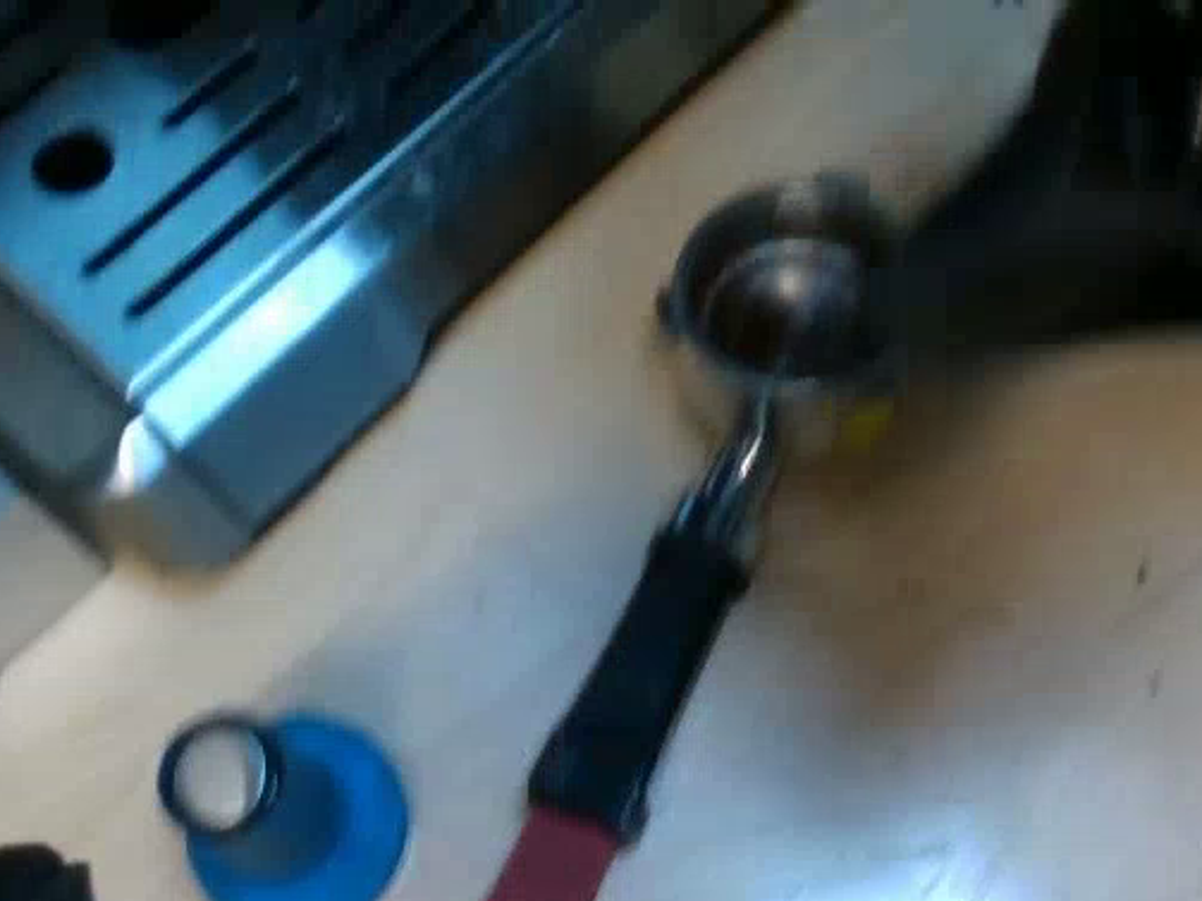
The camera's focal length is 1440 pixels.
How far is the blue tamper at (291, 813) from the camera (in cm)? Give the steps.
Real size ≈ 5.0 cm
Endpoints: (188, 859), (398, 766)
Size in pixels = √((398 - 188)² + (859 - 766)²) = 230 px
Depth = focal length × real size / size in pixels = 1440 × 5.0 / 230 = 31.3 cm
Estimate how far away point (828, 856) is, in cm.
33.6
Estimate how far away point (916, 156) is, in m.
0.389
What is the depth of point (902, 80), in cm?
39.6
